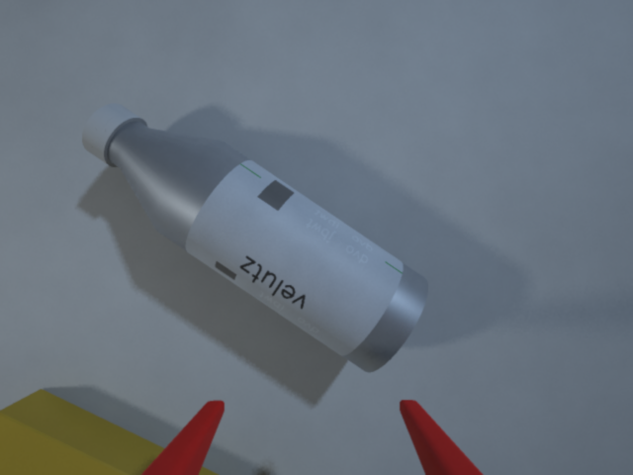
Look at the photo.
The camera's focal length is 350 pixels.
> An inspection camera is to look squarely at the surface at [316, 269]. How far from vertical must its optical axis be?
4°
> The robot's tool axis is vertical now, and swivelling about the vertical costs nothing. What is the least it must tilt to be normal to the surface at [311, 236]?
27°
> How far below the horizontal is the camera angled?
88°
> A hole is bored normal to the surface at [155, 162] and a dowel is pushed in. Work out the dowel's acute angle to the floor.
66°
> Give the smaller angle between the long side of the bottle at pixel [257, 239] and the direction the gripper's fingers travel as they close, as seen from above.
34°
